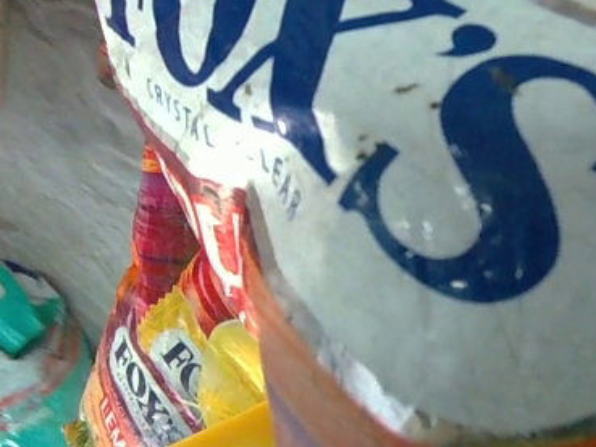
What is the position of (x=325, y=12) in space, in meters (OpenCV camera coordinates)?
(0.003, -0.021, 0.061)

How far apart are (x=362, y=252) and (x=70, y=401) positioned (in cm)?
24.0

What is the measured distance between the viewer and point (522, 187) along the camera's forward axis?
4.9cm

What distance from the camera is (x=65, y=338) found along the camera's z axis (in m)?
0.280

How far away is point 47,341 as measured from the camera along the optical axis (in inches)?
10.56

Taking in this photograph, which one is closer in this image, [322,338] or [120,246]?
[322,338]

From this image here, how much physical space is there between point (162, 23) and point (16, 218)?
0.258 meters

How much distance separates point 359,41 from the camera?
0.191 feet

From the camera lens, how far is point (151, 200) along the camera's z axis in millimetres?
119

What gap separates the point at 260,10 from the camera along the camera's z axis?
65 mm

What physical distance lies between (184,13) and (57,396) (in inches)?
8.84

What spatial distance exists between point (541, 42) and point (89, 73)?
24.7 centimetres

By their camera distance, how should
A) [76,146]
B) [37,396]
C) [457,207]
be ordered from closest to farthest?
[457,207] < [37,396] < [76,146]

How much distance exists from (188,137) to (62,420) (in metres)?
0.222

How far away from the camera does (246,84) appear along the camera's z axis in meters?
0.064

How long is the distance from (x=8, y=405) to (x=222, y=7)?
0.757ft

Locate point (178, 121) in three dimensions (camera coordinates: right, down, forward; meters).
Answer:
(-0.013, -0.012, 0.073)

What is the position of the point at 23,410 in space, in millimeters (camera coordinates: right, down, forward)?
(-103, 70, 256)

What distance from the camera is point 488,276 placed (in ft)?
0.162

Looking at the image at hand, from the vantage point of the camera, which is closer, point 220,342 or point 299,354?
point 299,354

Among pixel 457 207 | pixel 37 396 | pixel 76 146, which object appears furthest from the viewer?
pixel 76 146

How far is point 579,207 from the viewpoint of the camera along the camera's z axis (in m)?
0.048
